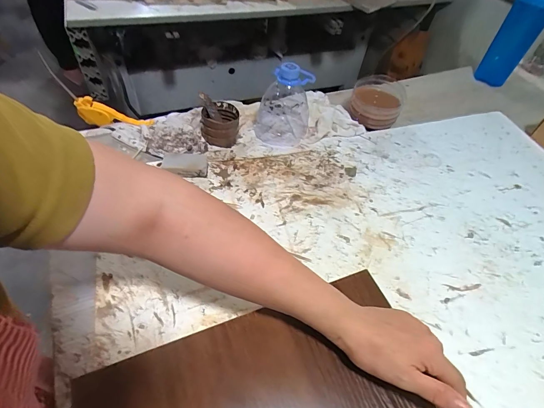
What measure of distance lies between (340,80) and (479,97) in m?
1.306

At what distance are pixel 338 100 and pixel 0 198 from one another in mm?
662

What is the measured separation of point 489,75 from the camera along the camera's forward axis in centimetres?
80.5

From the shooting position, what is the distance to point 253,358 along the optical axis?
327mm

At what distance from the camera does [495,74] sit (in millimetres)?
804

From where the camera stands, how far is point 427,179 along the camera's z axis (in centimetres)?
57.2

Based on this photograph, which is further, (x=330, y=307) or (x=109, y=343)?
(x=109, y=343)

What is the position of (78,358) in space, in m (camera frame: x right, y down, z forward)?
(-0.211, 0.168, 0.353)

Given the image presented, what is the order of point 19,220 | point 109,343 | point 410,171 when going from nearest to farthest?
point 19,220
point 109,343
point 410,171

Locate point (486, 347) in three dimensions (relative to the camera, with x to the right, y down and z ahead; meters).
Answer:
(0.262, 0.176, 0.397)

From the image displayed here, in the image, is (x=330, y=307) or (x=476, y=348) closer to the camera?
(x=330, y=307)

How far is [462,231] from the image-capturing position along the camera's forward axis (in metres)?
0.509

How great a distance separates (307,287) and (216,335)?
0.379ft

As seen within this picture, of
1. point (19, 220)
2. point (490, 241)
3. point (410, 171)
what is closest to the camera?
point (19, 220)

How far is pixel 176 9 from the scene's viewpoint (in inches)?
42.76

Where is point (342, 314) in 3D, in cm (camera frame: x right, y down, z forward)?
(6.5, 10.2, 30.1)

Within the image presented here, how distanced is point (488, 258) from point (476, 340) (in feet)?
0.446

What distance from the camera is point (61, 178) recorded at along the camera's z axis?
0.206m

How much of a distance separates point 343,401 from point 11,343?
273mm

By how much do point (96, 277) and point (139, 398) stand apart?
17.5cm

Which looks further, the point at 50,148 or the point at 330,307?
the point at 330,307

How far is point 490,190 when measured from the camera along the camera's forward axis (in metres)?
0.568

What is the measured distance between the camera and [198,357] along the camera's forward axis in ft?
1.056
